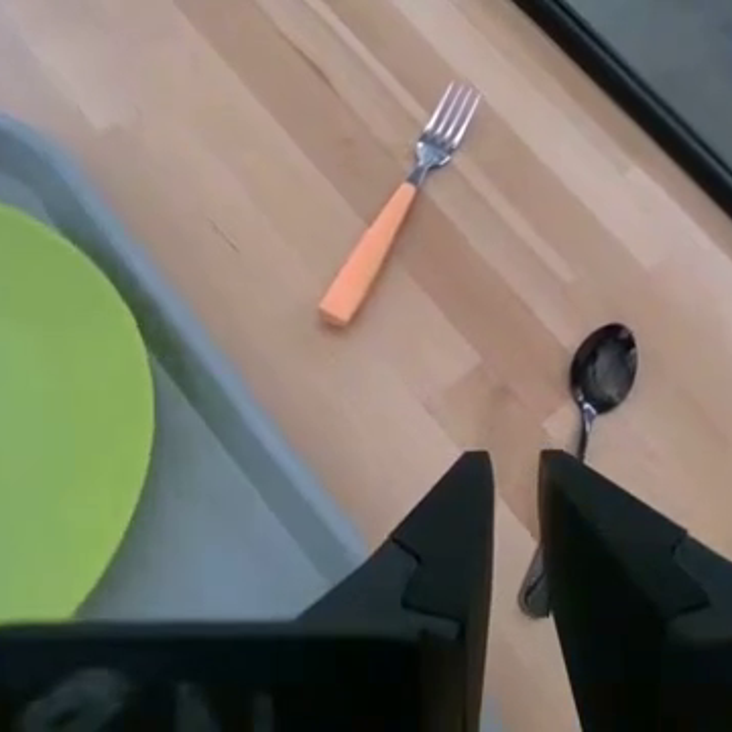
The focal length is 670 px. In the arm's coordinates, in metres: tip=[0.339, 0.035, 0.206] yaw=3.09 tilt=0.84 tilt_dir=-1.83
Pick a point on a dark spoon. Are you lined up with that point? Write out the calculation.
Dark spoon: pixel (602, 367)
Where the gripper would land if it went straight down: (377, 618)
Error right in the picture ≈ 0.120 m
Error up in the picture ≈ 0.139 m
Picture right, in the arm's axes = (cos(yaw), sin(yaw)) = (cos(3.09), sin(3.09)) = (-0.999, 0.052)
Picture up, in the arm's axes = (-sin(yaw), cos(yaw)) = (-0.052, -0.999)
Move = error right · picture right + error up · picture up = 0.120 · (-0.999, 0.052) + 0.139 · (-0.052, -0.999) = (-0.127, -0.133) m
Target = tip + move = (0.339, 0.035) + (-0.127, -0.133) = (0.212, -0.098) m
Distance to move = √((-0.127)² + (-0.133)²) = 0.184 m
Lined up (within 0.02 m)? 0.184 ≥ 0.02, so no
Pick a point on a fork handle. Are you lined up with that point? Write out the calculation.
Fork handle: pixel (346, 295)
Where the gripper would land if it went straight down: (377, 618)
Error right in the picture ≈ -0.028 m
Error up in the picture ≈ 0.164 m
Picture right, in the arm's axes = (cos(yaw), sin(yaw)) = (cos(3.09), sin(3.09)) = (-0.999, 0.052)
Picture up, in the arm's axes = (-sin(yaw), cos(yaw)) = (-0.052, -0.999)
Move = error right · picture right + error up · picture up = -0.028 · (-0.999, 0.052) + 0.164 · (-0.052, -0.999) = (0.019, -0.165) m
Target = tip + move = (0.339, 0.035) + (0.019, -0.165) = (0.358, -0.130) m
Distance to move = √(0.019² + (-0.165)²) = 0.166 m
Lined up (within 0.02 m)? 0.166 ≥ 0.02, so no
